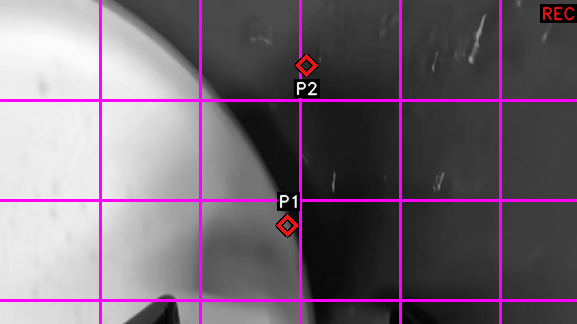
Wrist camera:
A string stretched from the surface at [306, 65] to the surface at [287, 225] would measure 4.3 centimeters.
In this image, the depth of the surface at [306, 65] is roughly 10.0 centimeters.
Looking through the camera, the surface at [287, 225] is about 10.2 centimeters away.
